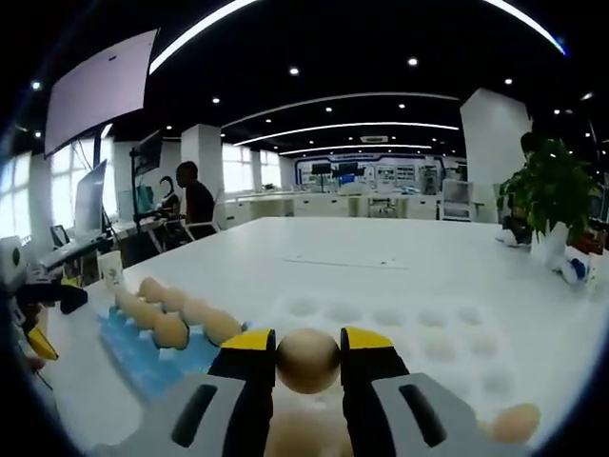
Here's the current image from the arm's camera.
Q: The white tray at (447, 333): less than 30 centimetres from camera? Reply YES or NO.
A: YES
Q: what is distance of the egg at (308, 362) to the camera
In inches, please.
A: about 3.4 inches
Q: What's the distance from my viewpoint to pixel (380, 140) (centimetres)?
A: about 516.6 centimetres
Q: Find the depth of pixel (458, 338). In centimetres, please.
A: about 14.4 centimetres
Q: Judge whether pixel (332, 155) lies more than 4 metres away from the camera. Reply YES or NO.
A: YES
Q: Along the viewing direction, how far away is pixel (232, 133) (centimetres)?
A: about 486.1 centimetres
